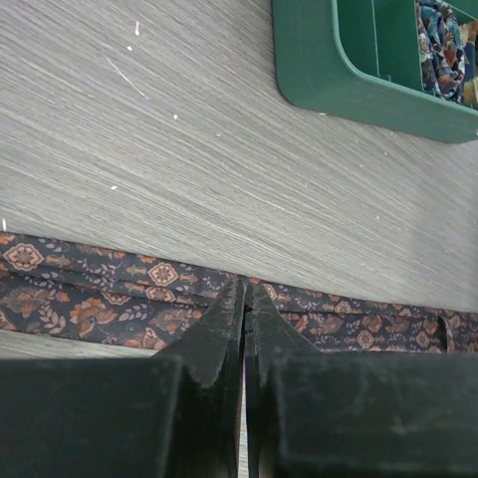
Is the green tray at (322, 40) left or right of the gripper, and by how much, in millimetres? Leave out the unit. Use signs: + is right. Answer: 55
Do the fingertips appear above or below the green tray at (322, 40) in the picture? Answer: below
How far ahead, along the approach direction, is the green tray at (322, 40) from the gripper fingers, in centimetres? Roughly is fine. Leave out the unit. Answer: 23
